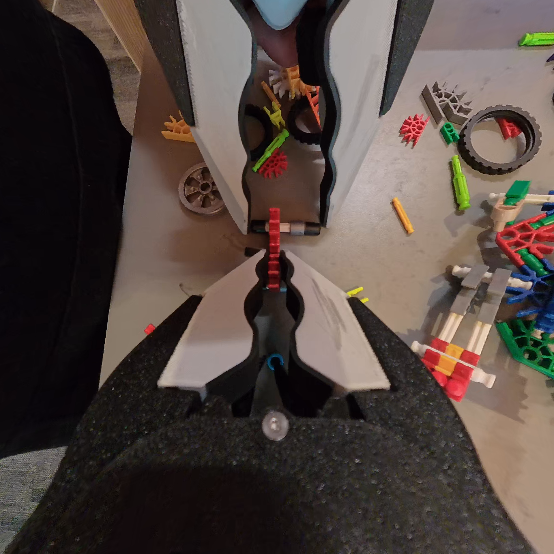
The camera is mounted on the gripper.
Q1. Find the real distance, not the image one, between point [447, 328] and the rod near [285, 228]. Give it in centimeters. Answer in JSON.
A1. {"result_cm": 10.8}

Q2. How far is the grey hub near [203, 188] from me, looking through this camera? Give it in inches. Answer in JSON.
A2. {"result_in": 6.6}

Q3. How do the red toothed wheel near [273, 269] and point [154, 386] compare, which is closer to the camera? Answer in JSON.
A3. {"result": "point [154, 386]"}

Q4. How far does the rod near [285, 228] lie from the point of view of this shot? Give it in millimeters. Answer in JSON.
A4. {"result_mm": 152}

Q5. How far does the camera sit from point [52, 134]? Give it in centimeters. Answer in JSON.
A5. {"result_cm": 12.4}

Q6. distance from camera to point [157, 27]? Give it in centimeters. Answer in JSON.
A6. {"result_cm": 7.9}

